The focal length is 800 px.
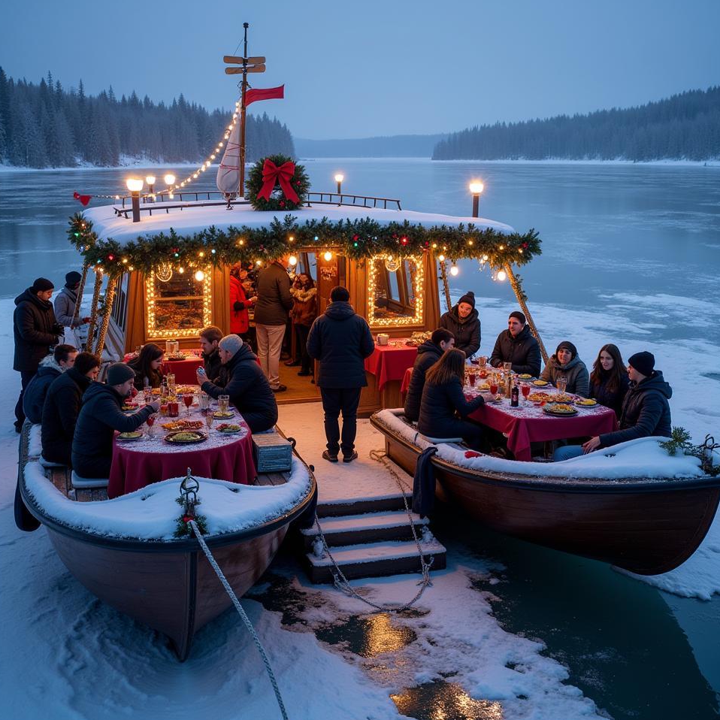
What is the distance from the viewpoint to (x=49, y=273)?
26177mm

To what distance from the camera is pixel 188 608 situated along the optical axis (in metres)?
5.66

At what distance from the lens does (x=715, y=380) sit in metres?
14.4

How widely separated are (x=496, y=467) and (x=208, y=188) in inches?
2086

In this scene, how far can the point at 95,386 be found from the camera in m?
6.58

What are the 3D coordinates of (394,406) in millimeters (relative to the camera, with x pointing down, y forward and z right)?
(618, 10501, 460)

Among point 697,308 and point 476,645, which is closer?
point 476,645

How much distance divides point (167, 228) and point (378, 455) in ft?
11.4

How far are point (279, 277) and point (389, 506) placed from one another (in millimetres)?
3920

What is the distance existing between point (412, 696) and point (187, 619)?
1680mm

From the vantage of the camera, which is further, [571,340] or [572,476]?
[571,340]

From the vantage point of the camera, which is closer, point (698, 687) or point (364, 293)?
point (698, 687)

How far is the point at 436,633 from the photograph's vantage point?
631cm

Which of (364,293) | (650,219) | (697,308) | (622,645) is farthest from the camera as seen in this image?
(650,219)

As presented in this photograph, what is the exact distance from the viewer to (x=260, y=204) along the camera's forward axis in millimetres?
10615

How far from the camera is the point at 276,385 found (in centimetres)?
1116

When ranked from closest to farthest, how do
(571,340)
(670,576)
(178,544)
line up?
(178,544), (670,576), (571,340)

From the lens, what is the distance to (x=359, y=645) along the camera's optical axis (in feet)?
20.1

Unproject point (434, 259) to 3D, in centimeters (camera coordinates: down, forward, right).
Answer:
(-138, 1099, 102)

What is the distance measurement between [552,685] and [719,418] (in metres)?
7.46

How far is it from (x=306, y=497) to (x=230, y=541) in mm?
1051

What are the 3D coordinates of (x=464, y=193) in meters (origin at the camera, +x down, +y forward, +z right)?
(-13.67, 65.50, 8.61)

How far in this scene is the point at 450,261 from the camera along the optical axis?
12140 millimetres
